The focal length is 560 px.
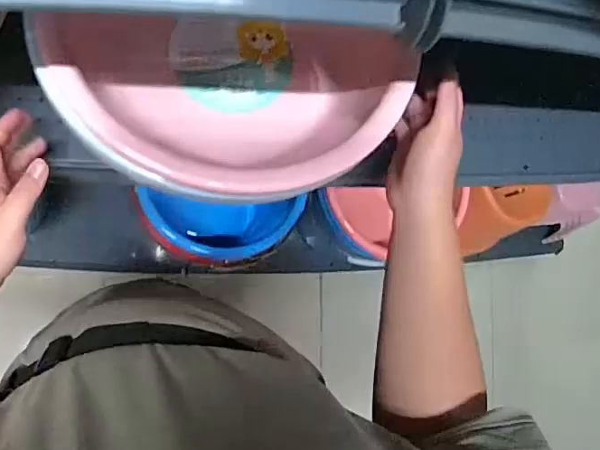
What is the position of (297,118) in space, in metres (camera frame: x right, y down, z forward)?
(-0.002, -0.114, 0.600)

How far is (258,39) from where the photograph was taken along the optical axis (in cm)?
60.1

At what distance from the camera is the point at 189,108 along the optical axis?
1.870 ft

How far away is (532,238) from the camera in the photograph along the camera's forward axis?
1.715 metres

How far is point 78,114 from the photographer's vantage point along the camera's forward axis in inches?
16.32

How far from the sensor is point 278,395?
347mm

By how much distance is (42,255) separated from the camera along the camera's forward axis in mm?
1273

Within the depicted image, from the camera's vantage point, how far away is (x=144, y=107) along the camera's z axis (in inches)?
21.89

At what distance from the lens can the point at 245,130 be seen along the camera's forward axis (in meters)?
0.585

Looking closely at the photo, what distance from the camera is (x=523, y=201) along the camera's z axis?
134.9cm
